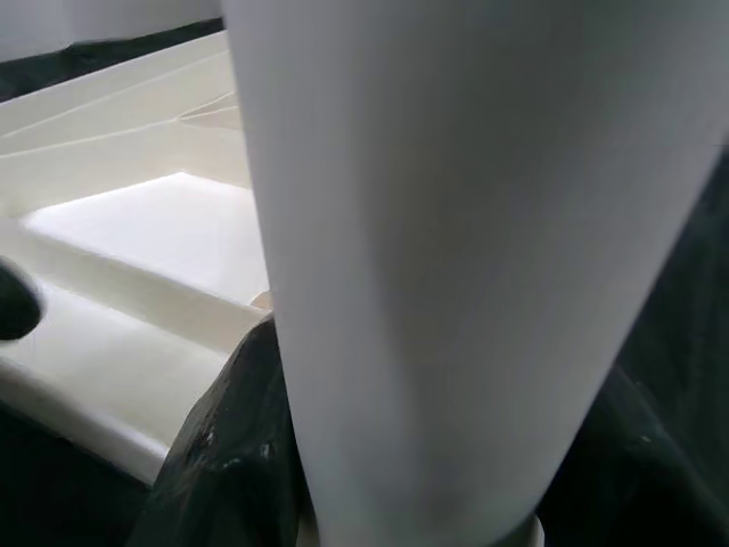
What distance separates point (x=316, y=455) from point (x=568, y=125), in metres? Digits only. 0.049
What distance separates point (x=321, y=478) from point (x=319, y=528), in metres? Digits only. 0.009
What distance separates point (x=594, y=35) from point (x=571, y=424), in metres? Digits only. 0.044
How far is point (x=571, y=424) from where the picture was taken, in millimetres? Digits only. 57
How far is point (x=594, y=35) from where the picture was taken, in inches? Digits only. 1.6
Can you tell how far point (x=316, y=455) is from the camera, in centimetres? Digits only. 6.0
